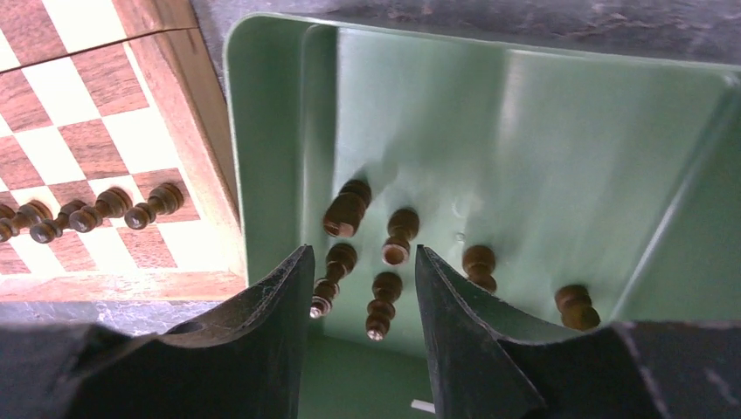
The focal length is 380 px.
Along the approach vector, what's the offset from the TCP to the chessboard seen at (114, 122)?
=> Along where the gripper points, the separation between its tips and the chessboard seen at (114, 122) is 7 cm.
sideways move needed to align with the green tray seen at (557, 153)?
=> For the fingers to line up with the green tray, the hand should shift 9 cm right.
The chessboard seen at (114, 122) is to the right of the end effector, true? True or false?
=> False.
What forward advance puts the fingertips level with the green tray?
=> Measured along the approach axis, the fingertips are short of the green tray by 4 cm.
